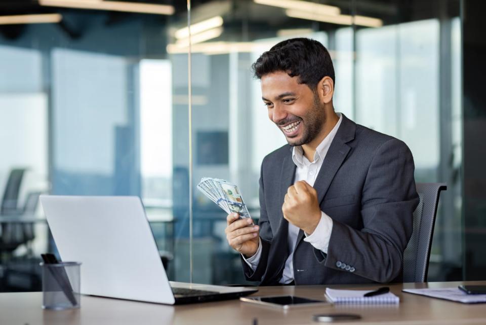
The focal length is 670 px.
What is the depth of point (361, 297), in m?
1.629
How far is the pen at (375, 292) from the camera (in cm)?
169.1
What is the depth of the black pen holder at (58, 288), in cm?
164.4
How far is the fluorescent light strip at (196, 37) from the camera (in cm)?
471.1
